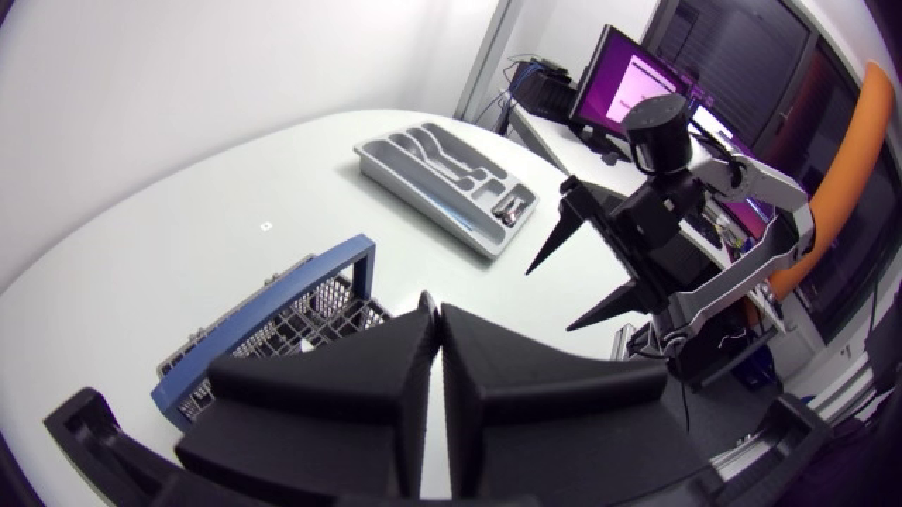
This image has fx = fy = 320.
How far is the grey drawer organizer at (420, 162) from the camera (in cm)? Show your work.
Real span ≈ 35.4 cm
Opposite edges: (382, 136), (517, 228)
Apparent span = √((517 − 382)² + (228 − 136)²) = 163 px
Depth = focal length × real span / apparent span = 320 × 35.4 / 163 = 69.5 cm
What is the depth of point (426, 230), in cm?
59.5
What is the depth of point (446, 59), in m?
1.147
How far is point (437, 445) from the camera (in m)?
0.324
